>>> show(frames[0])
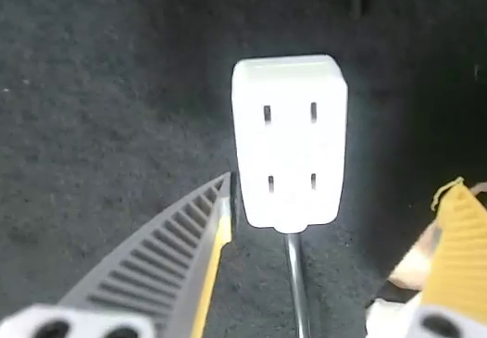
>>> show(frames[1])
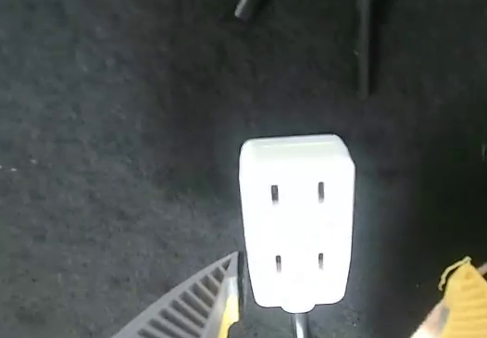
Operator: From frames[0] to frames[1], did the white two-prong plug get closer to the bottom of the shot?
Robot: yes
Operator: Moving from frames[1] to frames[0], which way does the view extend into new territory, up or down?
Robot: down
